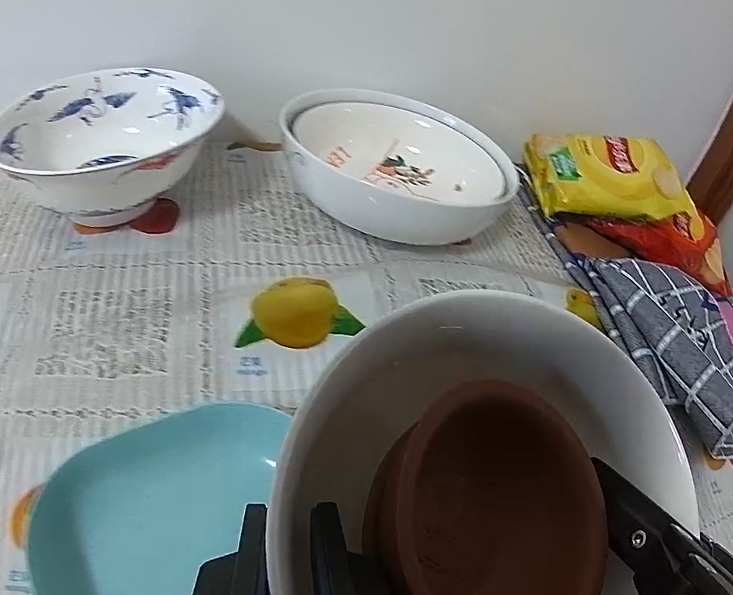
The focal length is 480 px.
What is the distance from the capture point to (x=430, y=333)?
122 mm

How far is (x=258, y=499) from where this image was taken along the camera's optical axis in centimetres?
20.2

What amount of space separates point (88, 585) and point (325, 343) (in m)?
0.190

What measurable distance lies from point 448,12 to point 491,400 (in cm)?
41.9

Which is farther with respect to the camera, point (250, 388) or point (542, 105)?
point (542, 105)

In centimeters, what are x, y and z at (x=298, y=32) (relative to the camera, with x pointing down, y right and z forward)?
(-24.4, -5.0, 38.7)

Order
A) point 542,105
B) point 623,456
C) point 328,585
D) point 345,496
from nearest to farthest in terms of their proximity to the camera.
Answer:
point 328,585 < point 345,496 < point 623,456 < point 542,105

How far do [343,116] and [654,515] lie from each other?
0.401 meters

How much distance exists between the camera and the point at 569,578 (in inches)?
4.06

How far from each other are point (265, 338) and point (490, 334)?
0.175 metres

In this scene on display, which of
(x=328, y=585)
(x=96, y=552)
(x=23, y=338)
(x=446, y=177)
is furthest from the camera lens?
(x=446, y=177)

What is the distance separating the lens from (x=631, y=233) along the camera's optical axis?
46.8cm

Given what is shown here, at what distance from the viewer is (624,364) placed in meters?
0.127

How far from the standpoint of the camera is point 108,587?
0.504ft

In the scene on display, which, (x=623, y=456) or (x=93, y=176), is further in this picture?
(x=93, y=176)

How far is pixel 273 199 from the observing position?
1.263ft

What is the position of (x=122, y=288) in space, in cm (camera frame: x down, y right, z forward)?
(-1.0, -15.6, 28.3)

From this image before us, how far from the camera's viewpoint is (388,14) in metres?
0.392

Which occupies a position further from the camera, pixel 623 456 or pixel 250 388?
pixel 250 388

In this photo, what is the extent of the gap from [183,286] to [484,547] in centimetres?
25.1

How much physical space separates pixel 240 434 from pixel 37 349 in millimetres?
143

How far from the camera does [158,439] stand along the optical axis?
0.190 meters

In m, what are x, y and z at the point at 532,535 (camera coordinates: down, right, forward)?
(0.061, 0.047, 0.113)
